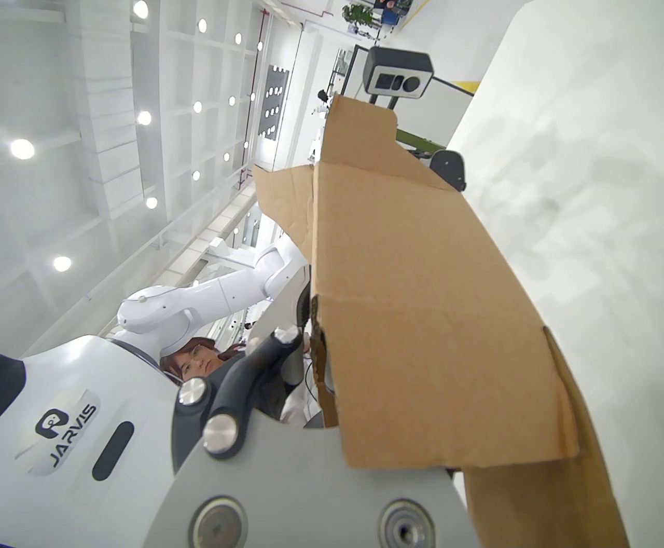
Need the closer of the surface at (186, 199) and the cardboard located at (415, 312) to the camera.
It looks like the cardboard located at (415, 312) is nearer.
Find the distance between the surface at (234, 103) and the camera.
Roughly 5493 millimetres.
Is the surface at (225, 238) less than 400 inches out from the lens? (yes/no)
yes
